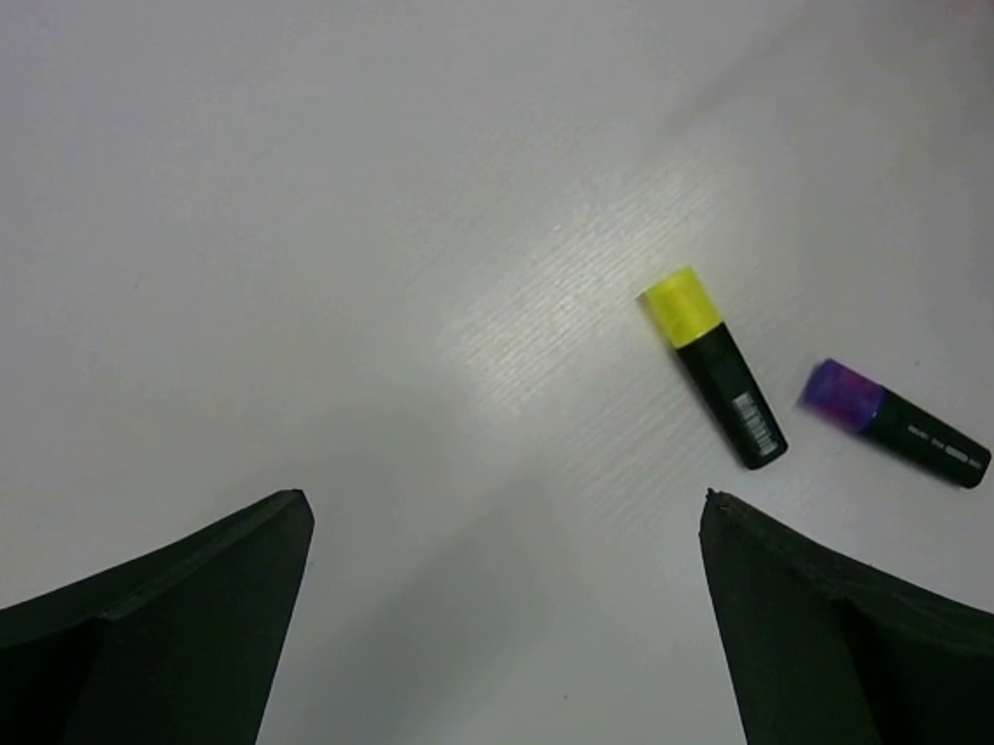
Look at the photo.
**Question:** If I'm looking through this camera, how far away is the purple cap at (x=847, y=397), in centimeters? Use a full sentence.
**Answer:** The distance between the lens and the purple cap at (x=847, y=397) is 34.0 cm.

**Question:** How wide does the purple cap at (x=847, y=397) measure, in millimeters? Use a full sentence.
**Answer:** From the image, the width of the purple cap at (x=847, y=397) is estimated at 36 mm.

